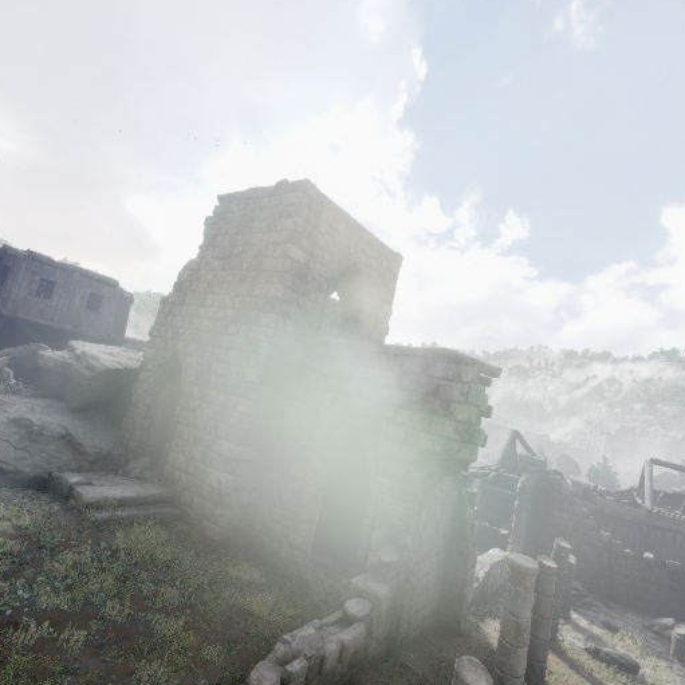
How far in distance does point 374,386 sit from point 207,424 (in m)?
5.23

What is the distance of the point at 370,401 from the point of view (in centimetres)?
1100

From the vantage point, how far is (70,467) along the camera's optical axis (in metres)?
13.2

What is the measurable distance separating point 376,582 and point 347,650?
156 cm

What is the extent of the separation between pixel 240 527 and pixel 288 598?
2.66 m

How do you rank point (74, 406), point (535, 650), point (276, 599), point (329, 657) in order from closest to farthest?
point (329, 657), point (276, 599), point (535, 650), point (74, 406)

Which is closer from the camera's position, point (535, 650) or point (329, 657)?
point (329, 657)

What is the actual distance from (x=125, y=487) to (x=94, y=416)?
14.3 feet

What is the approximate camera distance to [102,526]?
10780 mm

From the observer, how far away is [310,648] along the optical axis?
272 inches

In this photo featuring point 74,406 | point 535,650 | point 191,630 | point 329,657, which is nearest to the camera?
point 329,657

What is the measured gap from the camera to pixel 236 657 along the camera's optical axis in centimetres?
758

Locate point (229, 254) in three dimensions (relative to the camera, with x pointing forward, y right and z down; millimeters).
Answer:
(14207, -3630, -2901)

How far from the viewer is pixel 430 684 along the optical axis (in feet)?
29.5

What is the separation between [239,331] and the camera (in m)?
13.0

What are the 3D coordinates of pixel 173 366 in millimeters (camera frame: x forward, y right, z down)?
(14930, -5658, 798)

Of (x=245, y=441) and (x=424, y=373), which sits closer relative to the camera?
(x=424, y=373)

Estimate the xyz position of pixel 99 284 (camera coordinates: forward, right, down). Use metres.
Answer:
(23.97, -12.98, -3.14)

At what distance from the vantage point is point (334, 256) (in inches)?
556

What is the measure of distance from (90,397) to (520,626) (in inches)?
562

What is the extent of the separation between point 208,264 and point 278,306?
12.8 ft

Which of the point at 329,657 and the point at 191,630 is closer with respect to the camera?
the point at 329,657

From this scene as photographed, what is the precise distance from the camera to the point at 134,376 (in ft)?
55.7
